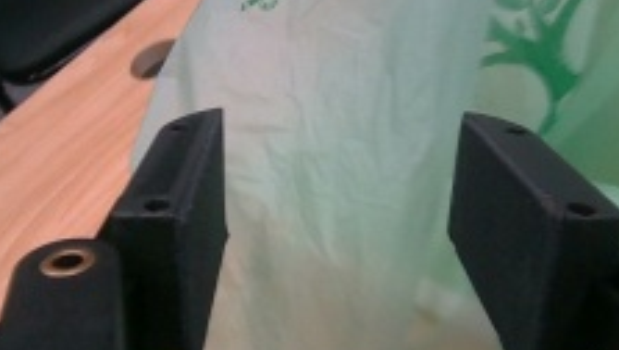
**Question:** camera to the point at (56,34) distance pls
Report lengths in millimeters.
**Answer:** Close to 911 millimeters.

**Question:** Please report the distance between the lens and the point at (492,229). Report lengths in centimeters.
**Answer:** 9.1 centimeters.

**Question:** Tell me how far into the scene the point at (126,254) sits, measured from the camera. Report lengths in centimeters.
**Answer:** Roughly 7.4 centimeters.

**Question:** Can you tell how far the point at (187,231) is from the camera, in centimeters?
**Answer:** Around 7.6 centimeters.

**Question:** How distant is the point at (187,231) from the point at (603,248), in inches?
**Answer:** Close to 2.0 inches.

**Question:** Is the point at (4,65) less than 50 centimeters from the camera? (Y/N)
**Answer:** N

